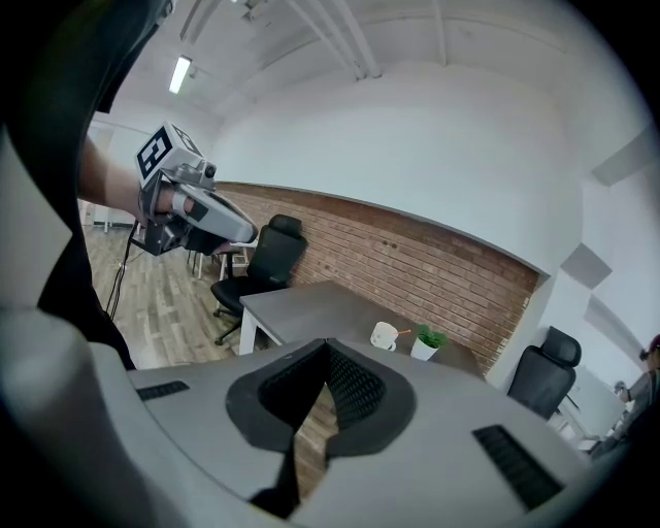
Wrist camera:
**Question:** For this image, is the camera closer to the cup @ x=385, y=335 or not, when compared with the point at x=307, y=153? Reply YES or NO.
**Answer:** YES

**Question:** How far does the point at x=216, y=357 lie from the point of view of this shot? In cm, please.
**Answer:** ~92.7cm

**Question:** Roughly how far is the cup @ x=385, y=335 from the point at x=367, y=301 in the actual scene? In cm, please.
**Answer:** ~53.0cm

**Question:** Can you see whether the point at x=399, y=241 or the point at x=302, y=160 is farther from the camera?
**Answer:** the point at x=302, y=160

